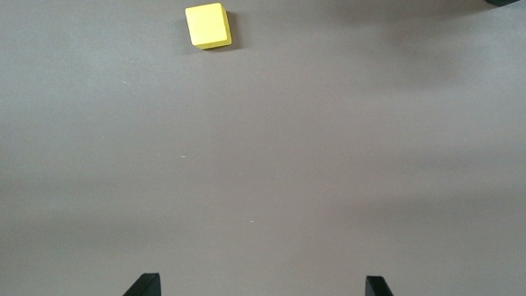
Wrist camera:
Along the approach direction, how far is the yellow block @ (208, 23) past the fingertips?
Approx. 0.333 m
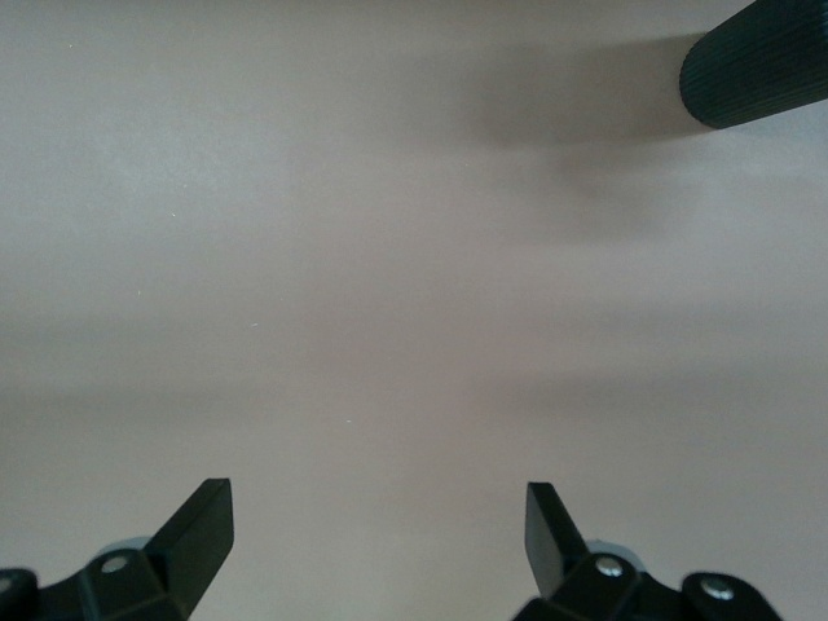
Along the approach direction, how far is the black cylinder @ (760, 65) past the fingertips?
Approx. 0.239 m
